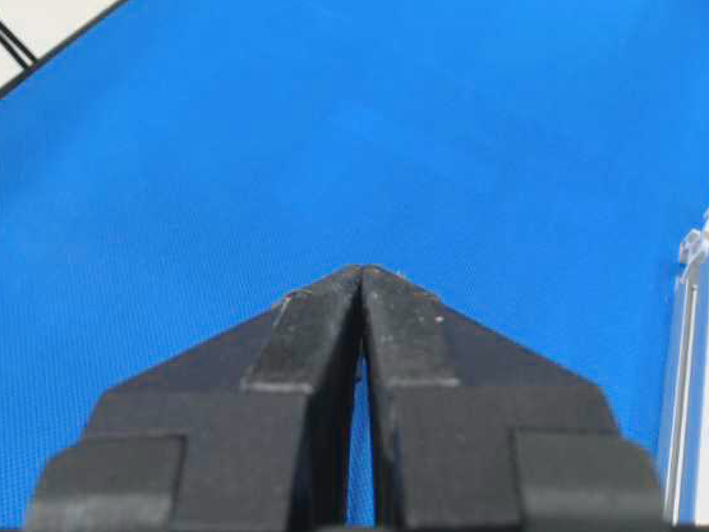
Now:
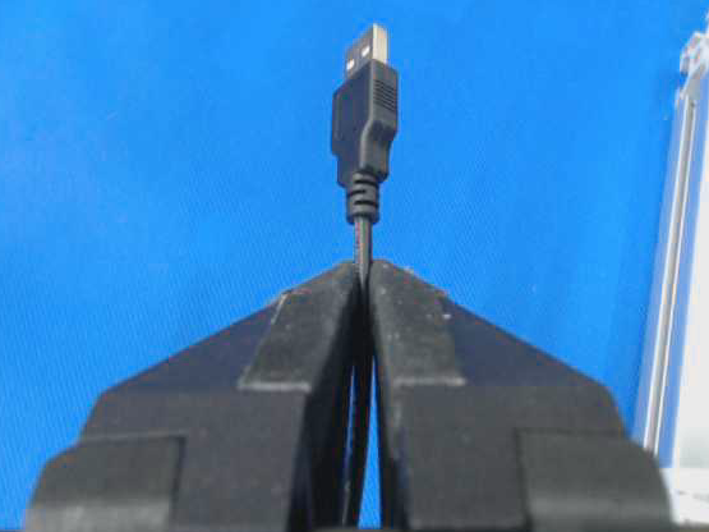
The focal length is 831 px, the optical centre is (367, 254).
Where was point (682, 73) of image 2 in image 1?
[681, 263]
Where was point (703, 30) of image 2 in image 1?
[700, 227]
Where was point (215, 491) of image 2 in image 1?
on the gripper
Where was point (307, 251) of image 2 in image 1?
hidden
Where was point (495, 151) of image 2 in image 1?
[512, 304]
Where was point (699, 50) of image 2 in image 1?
[697, 242]
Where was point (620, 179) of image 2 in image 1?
[625, 345]
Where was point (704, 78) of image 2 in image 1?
[704, 263]
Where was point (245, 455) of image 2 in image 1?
on the gripper
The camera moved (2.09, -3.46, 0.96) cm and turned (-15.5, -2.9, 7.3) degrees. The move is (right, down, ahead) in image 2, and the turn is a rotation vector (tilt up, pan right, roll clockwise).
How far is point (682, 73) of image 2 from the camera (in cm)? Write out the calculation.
Match in image 1: (681, 263)
Lens distortion: small
Without the rotation = (681, 263) rotated by (15.5, 2.9, -7.3) degrees = (728, -15)
Parallax in y = -15 - 73 = -88 px
Pixels from centre = -15 - 254 = -269 px
Depth = (focal length × move down - pixels from centre × move ahead) / parallax = (831 × (-3.46) - (-269) × 0.96) / (-88) = (-2875.26 - (-258.24)) / (-88) = -2617.02 / (-88) = 29.7 cm
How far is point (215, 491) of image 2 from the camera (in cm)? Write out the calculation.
Match in image 1: it moves with the camera, so can't triangulate
Depth by eye ≈ 7.7 cm
